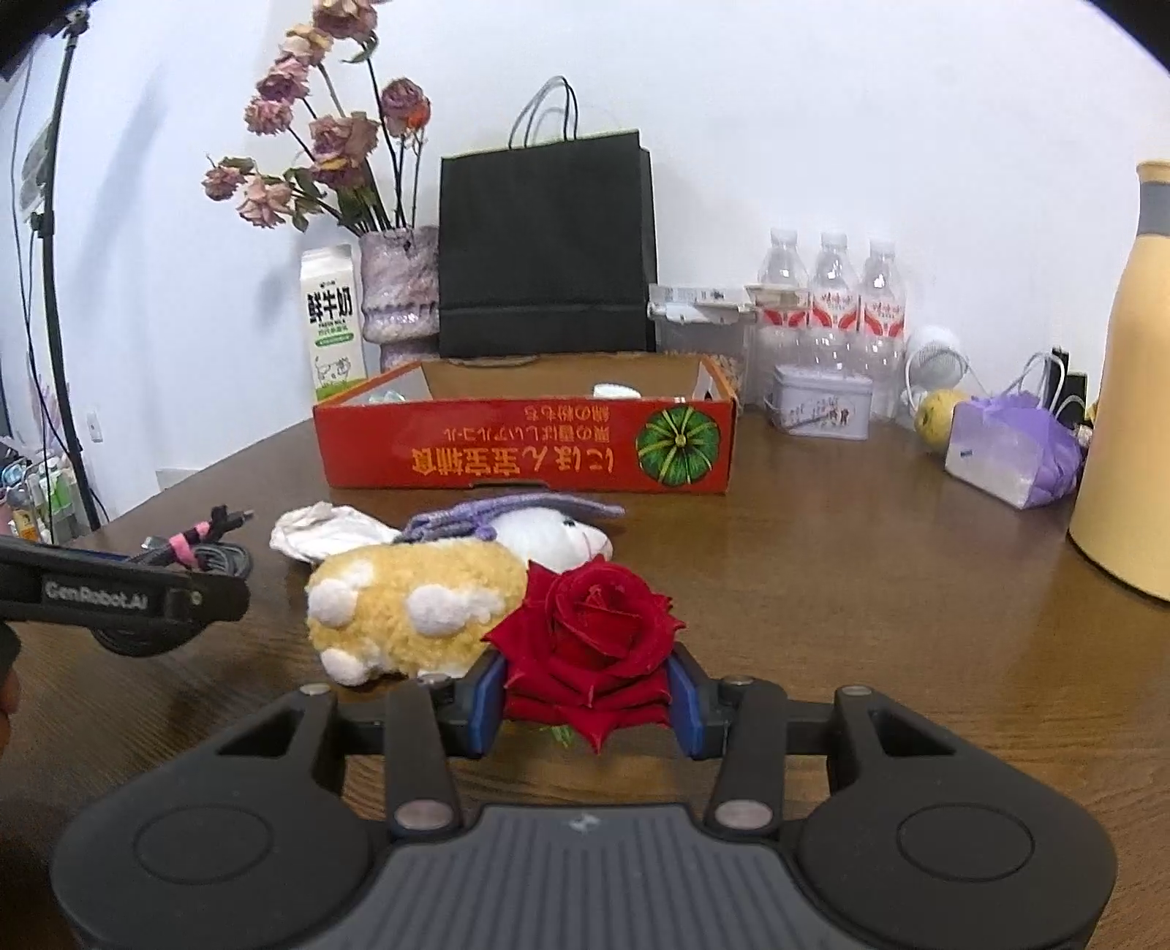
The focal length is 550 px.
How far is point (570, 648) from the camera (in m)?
0.127
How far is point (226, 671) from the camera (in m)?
0.213
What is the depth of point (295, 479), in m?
0.458
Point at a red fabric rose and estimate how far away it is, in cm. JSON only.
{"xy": [586, 622], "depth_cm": 12.8}
